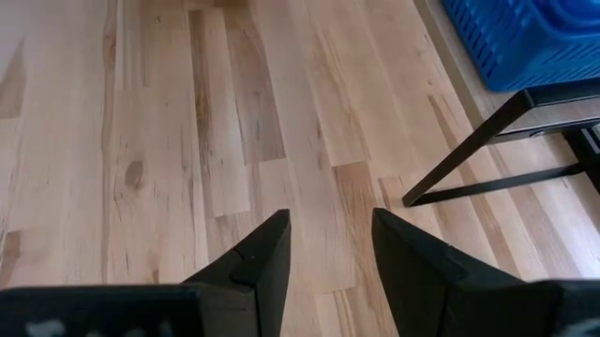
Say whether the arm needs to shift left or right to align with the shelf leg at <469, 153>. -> Right
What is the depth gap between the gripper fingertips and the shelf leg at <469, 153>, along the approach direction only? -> 4 in
